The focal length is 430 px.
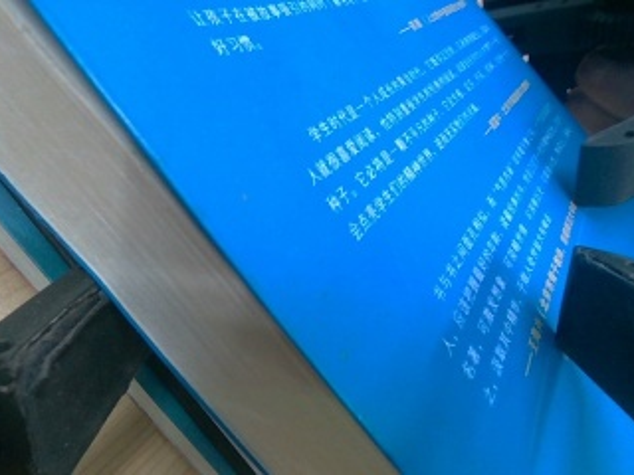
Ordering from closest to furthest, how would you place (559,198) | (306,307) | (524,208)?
(306,307) < (524,208) < (559,198)

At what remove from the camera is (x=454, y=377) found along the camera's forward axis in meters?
0.07

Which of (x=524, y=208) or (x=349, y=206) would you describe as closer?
(x=349, y=206)

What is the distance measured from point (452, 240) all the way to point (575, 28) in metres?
0.16

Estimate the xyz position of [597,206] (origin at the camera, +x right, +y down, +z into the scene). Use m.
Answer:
(0.091, -0.010, 0.142)

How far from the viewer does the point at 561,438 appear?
0.248ft

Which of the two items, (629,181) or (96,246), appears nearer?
(96,246)

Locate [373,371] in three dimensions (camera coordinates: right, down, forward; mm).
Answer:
(7, 18, 57)

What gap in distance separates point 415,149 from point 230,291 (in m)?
0.05

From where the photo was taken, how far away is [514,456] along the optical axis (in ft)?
0.22

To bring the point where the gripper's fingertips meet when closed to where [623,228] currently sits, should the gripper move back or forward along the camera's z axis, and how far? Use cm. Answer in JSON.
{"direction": "forward", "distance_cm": 3.6}

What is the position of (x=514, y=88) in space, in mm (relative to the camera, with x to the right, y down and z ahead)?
(67, -51, 148)

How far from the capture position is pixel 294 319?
52 millimetres

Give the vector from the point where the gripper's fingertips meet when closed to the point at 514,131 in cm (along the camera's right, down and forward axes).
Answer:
(5.1, -3.8, 1.1)

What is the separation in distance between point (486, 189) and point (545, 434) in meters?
0.05

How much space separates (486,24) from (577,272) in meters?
0.12

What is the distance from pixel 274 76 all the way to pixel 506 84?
10.6 centimetres

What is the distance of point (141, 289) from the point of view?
0.201ft

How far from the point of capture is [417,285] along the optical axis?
2.71 inches

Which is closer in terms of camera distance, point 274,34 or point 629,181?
point 274,34

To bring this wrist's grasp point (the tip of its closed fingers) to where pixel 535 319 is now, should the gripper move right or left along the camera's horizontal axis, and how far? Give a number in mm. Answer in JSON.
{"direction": "right", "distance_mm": 37}

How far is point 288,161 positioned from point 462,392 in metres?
0.04

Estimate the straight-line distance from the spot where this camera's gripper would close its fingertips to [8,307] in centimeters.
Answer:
10.6

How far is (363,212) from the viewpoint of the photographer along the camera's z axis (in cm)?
6.8

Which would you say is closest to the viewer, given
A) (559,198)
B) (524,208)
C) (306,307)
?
(306,307)

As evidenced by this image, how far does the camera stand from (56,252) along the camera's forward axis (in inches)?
4.04

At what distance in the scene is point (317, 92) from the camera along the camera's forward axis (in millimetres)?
74
